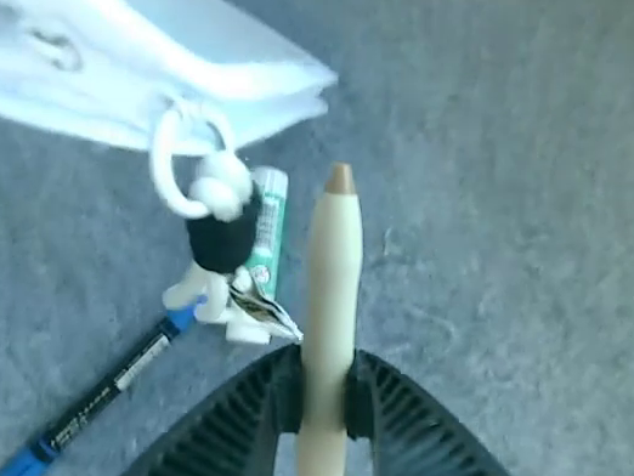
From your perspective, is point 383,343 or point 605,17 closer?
point 383,343

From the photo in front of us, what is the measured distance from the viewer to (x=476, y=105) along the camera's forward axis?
0.312 m

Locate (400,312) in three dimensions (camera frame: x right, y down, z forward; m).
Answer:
(0.042, 0.038, 0.275)

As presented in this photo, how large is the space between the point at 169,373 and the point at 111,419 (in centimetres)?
3.0

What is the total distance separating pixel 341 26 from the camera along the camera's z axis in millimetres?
311

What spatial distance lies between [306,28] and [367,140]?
0.233ft

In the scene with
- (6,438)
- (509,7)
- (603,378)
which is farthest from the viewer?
(509,7)

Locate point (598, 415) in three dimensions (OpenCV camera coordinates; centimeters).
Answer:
(14.7, 9.3, 27.6)

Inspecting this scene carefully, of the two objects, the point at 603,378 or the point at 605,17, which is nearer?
the point at 603,378

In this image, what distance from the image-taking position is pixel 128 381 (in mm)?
249

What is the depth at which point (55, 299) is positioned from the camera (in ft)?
0.836

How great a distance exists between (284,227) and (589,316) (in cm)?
17.2

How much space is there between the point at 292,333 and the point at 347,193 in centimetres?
15.8

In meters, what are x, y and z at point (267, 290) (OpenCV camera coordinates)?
(-0.023, 0.025, 0.255)

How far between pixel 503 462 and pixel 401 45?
23.1 cm

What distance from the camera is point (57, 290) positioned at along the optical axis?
256mm

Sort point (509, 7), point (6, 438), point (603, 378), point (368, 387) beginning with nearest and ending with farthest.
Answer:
1. point (368, 387)
2. point (6, 438)
3. point (603, 378)
4. point (509, 7)

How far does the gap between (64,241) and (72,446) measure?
0.091 m

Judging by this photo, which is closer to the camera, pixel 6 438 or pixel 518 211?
pixel 6 438

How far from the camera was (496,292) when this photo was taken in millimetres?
286

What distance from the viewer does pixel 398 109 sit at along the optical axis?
30.4 cm

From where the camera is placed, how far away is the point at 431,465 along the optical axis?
3.49 inches

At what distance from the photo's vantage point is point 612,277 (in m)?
0.297
